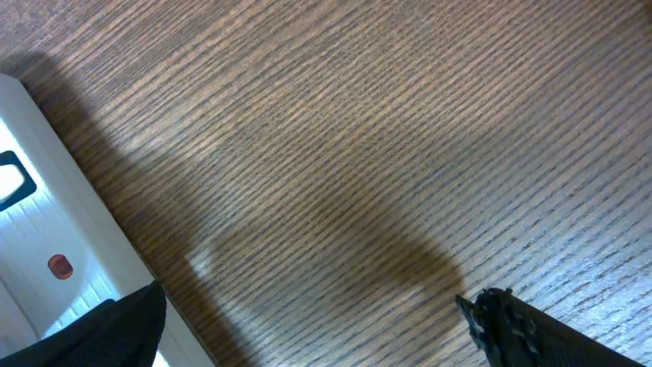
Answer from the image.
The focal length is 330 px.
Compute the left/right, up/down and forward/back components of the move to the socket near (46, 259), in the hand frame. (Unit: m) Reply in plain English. 0.080 m left, 0.012 m up and 0.004 m forward from the fingertips.
